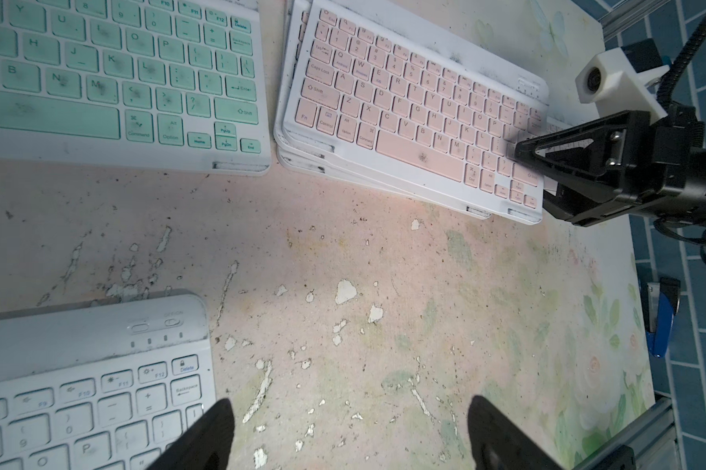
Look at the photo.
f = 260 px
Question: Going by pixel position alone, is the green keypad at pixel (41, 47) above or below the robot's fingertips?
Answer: In the image, the green keypad at pixel (41, 47) is above the robot's fingertips.

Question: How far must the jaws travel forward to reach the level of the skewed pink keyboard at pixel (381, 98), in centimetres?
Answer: I'd say 18.6 centimetres.

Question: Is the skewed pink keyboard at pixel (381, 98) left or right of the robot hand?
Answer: The skewed pink keyboard at pixel (381, 98)? right.

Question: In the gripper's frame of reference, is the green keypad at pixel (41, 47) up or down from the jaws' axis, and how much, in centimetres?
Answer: It's 11.4 centimetres up.

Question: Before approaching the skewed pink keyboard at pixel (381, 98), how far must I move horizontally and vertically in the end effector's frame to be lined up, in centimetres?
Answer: You'd move 2.3 centimetres right and 9.0 centimetres up.

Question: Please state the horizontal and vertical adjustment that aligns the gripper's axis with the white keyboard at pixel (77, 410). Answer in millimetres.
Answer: It's 151 millimetres left and 52 millimetres down.

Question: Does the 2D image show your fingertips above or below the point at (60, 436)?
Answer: The fingertips appear above the point at (60, 436) in the 2D image.

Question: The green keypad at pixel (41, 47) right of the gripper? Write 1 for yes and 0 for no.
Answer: 0

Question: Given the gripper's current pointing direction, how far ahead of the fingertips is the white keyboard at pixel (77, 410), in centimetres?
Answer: Around 2.8 centimetres forward.

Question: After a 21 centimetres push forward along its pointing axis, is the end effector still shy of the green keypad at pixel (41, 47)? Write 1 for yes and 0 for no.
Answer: 0

